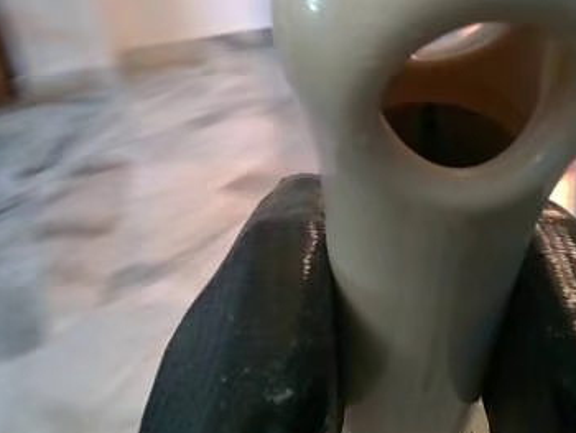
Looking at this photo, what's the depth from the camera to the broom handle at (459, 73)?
Roughly 6.1 cm.
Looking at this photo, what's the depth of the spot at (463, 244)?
Roughly 6.0 cm.
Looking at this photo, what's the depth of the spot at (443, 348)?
Roughly 7.1 cm.
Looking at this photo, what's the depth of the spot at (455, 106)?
Roughly 6.3 cm.
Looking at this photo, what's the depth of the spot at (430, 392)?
Roughly 7.8 cm.
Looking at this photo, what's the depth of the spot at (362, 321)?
Roughly 7.1 cm.
